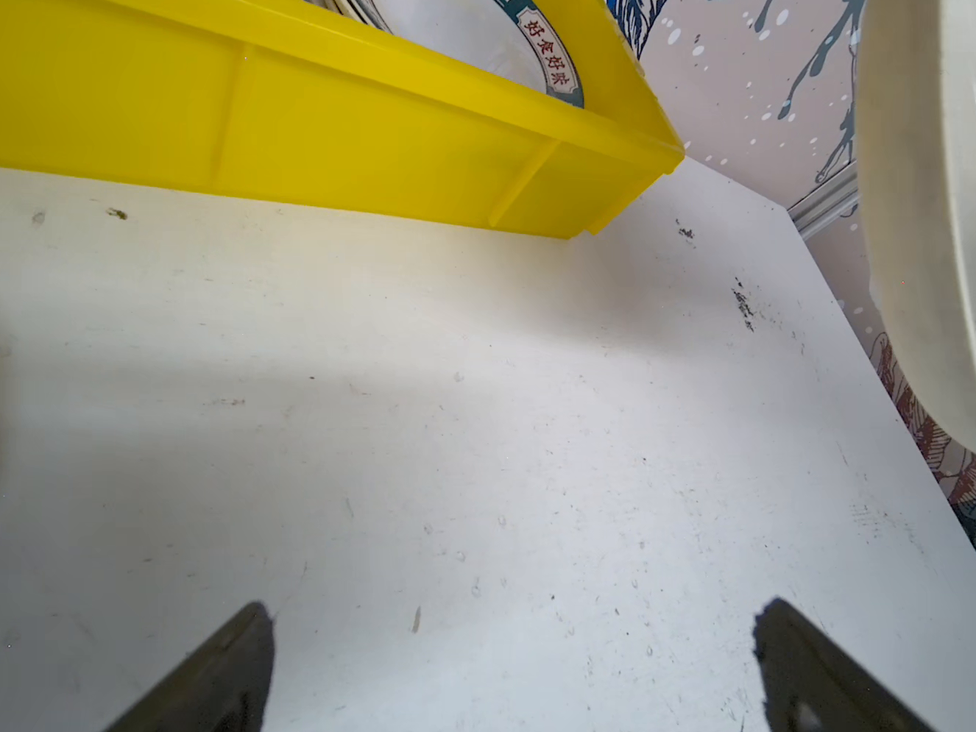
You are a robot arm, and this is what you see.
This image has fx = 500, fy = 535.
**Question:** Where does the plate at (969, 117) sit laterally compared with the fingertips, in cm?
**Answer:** 22 cm right.

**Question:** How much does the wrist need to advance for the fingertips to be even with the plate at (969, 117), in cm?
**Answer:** Roughly 19 cm ahead of the tips.

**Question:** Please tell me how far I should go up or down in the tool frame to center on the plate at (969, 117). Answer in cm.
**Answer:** You'd move 7 cm up.

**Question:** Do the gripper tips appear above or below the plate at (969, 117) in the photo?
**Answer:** In the photo, the gripper tips are below the plate at (969, 117).

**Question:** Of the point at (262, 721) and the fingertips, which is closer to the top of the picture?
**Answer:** The fingertips are nearer the top of the picture than the point at (262, 721).

